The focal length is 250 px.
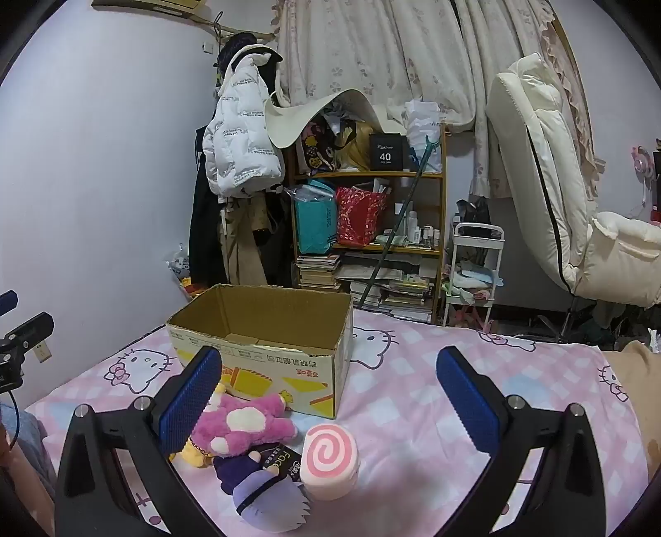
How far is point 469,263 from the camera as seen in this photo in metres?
0.996

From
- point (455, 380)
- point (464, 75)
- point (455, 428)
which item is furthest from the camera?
point (464, 75)

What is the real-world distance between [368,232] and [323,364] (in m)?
0.906

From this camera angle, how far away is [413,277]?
1.139 m

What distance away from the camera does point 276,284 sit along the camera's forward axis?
130.8 centimetres

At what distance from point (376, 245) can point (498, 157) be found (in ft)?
2.398

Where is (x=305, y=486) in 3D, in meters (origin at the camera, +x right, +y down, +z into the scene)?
(-0.021, 0.196, 0.175)

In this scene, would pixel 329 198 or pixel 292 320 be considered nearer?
pixel 292 320

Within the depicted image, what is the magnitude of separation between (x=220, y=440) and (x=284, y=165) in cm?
98.5

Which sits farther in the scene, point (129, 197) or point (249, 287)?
point (129, 197)

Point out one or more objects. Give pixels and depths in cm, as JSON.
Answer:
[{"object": "cardboard box", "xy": [264, 330], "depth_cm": 44.1}, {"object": "bed", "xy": [413, 396], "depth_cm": 32.0}, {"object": "soft toys", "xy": [244, 425], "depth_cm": 22.0}]

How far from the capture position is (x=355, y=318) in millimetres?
557

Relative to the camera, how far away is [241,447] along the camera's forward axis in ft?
0.655

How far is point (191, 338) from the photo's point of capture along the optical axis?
29.3 centimetres

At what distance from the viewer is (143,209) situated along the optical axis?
3.252 feet

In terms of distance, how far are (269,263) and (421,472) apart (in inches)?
46.75

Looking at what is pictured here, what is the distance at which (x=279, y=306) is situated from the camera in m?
0.415

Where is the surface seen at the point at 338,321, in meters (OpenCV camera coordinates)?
(0.015, 0.075, 0.398)
